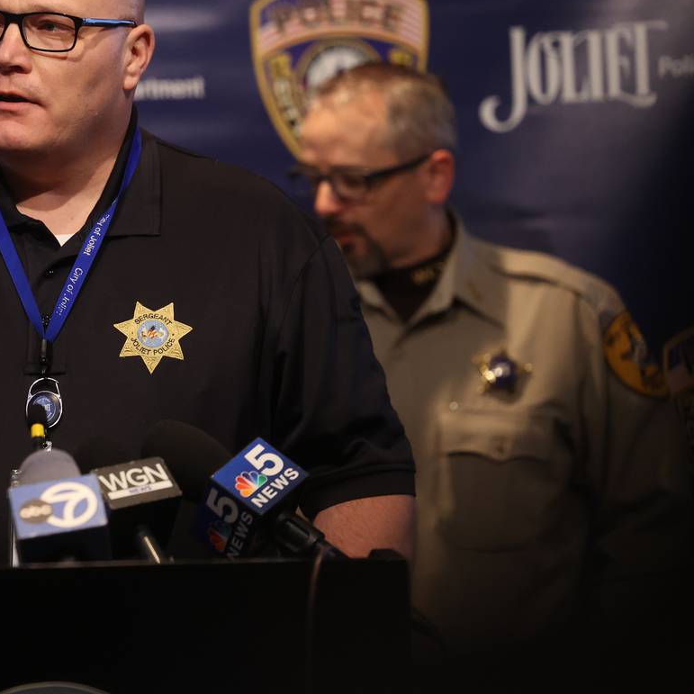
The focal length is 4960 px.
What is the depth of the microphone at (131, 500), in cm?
452.9
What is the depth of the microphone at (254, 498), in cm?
454.2
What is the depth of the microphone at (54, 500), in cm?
442.8
